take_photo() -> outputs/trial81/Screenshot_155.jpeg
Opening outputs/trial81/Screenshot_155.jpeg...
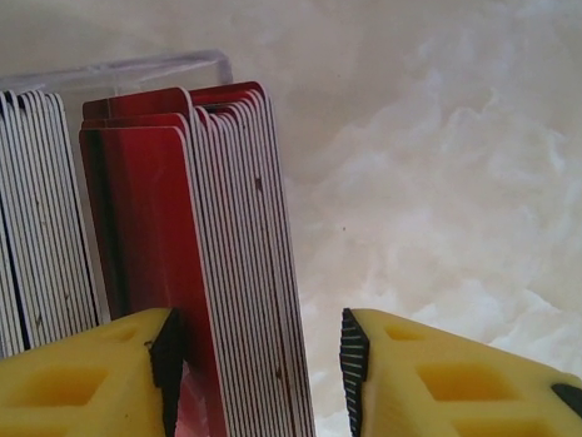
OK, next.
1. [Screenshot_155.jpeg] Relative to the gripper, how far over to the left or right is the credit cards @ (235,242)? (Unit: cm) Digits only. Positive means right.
-0.5
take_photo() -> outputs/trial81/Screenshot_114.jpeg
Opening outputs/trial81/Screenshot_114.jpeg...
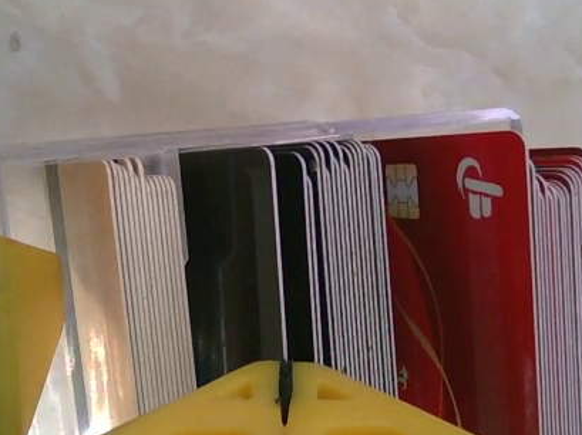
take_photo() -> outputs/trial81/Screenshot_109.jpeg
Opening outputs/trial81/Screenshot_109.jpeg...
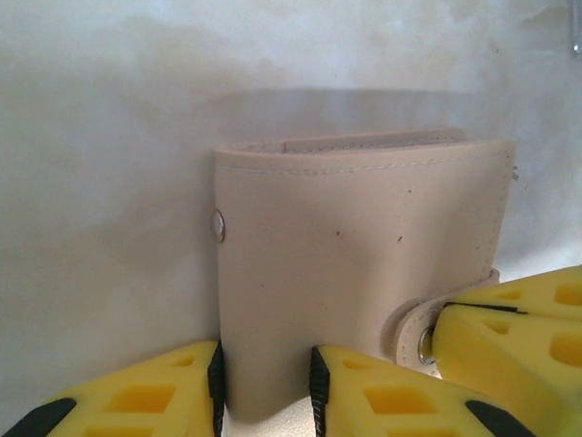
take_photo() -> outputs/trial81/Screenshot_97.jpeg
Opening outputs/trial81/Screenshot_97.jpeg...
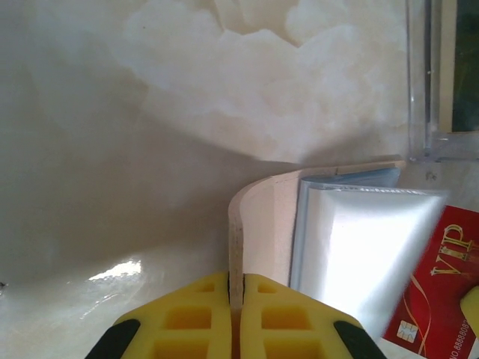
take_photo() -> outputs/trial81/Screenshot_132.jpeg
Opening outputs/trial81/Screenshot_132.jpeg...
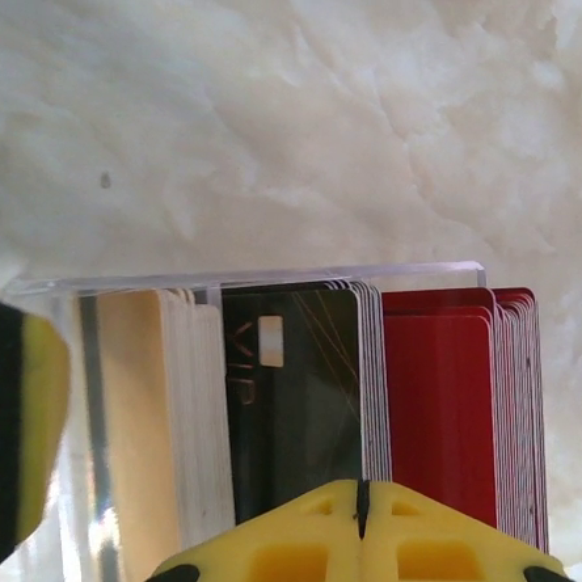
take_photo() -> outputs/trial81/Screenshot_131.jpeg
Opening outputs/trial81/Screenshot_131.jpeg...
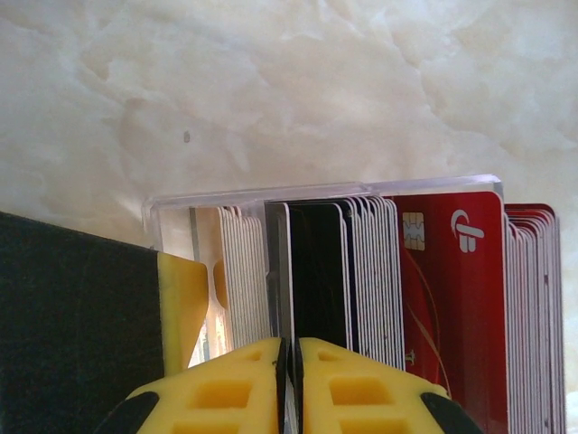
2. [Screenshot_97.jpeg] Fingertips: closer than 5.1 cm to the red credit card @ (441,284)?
Nope
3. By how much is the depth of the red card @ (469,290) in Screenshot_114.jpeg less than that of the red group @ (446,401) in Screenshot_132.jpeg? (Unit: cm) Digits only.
2.4
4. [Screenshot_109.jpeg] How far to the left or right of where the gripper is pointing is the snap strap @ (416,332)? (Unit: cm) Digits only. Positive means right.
+3.7
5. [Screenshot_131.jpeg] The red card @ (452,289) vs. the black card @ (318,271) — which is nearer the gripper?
black card
